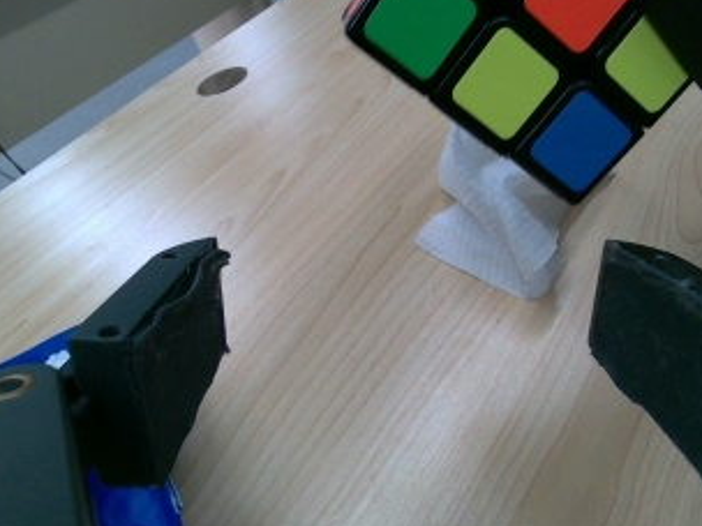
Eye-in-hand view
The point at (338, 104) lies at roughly 14.3 in from the camera.
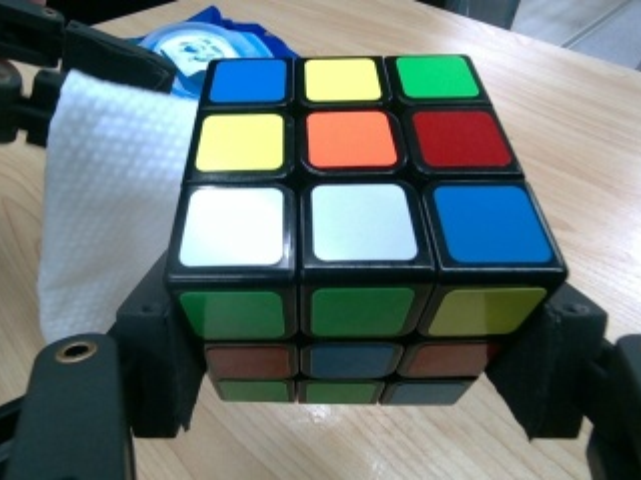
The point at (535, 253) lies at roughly 2.7 in from the camera.
